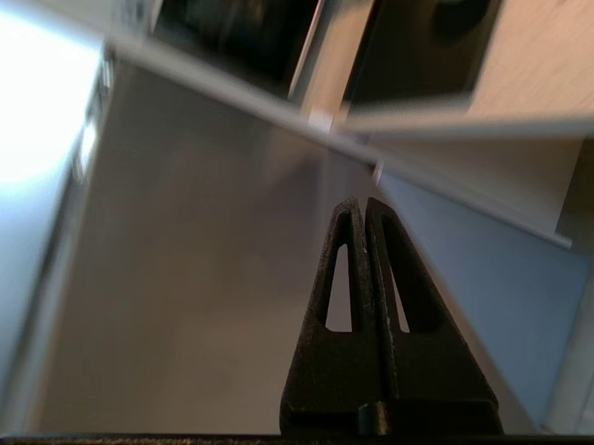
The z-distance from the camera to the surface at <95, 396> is 0.51 m.
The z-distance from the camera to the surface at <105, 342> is 0.51 m.
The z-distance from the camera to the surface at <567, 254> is 0.96 m.
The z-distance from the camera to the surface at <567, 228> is 1.10 m.
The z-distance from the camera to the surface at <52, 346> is 0.48 m.
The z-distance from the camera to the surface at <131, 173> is 0.50 m.
